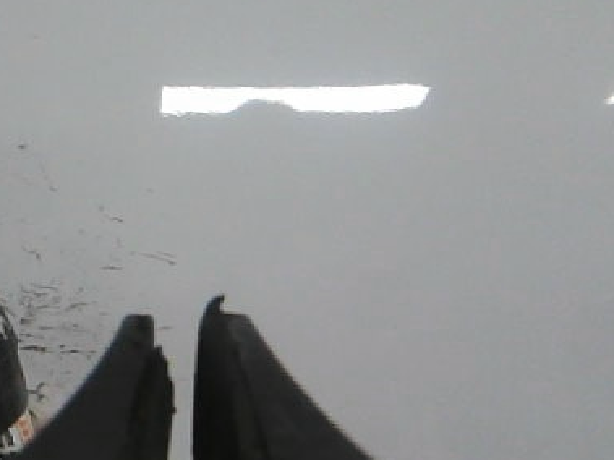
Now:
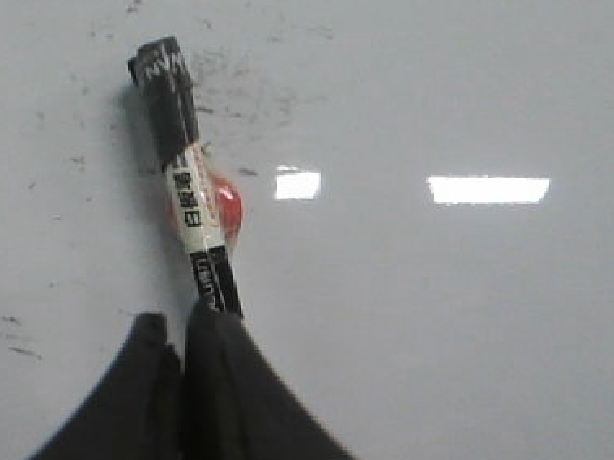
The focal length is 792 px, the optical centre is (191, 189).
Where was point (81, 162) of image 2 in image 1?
out of view
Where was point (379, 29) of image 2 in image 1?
[224, 252]
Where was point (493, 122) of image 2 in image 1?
[340, 344]
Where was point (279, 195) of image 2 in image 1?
hidden
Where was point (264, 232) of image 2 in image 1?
out of view
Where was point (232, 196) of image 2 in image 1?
hidden
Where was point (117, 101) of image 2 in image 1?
out of view
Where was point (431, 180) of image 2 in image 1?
hidden
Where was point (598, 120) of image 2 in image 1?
[443, 336]
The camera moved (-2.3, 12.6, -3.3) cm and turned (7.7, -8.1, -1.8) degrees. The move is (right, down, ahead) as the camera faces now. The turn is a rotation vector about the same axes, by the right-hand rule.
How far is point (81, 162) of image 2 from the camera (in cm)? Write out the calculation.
Same point in image 1: out of view, so can't triangulate
Depth ~ 31.5 cm
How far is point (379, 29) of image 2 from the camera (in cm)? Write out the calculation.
Same point in image 1: (224, 252)
Lens distortion: small
Without the rotation = (224, 252) rotated by (-7.7, 8.1, 1.8) degrees = (336, 366)
Disparity in y = 366 - 29 = 337 px
Pixels from centre = 366 - 189 = 177 px
Depth = (focal length * move down - pixels from centre * move ahead) / disparity = (792 * 12.6 - 177 * (-3.3)) / 337 = (9979.2 - (-584.1)) / 337 = 10563.3 / 337 = 31.3 cm
